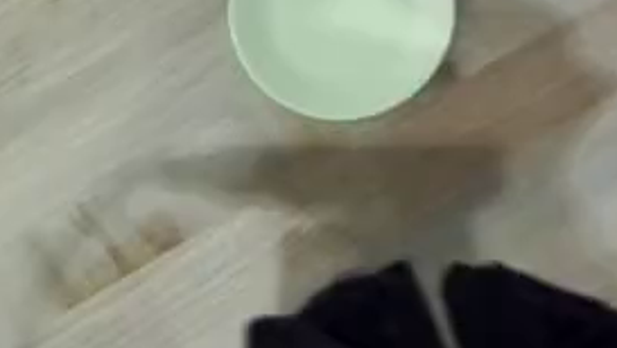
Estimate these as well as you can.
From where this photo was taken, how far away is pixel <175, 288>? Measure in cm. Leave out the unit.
42.1
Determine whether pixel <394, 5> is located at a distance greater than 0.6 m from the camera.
no
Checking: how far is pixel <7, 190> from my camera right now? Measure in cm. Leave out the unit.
42.2
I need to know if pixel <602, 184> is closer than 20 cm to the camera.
no
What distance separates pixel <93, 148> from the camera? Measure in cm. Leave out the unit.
42.6
